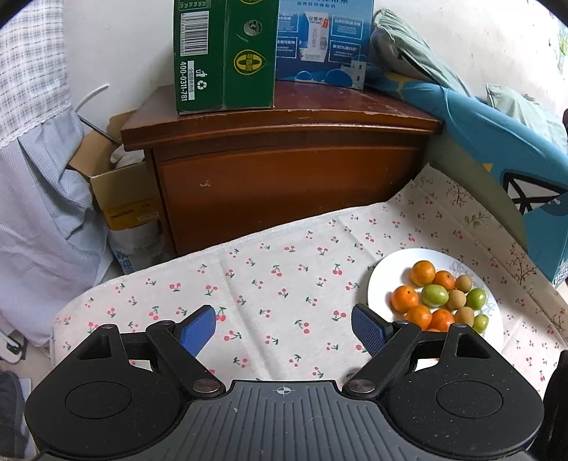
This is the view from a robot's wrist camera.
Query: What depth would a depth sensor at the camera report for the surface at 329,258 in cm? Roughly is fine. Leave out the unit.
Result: 34
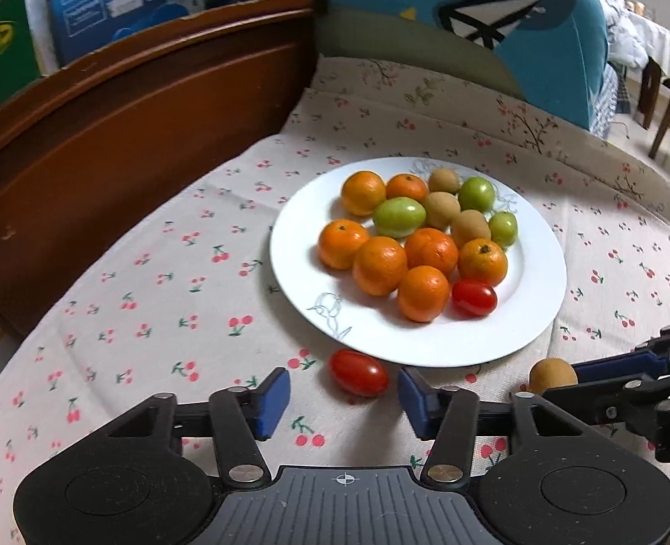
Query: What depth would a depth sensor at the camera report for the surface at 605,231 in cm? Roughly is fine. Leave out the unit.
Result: 23
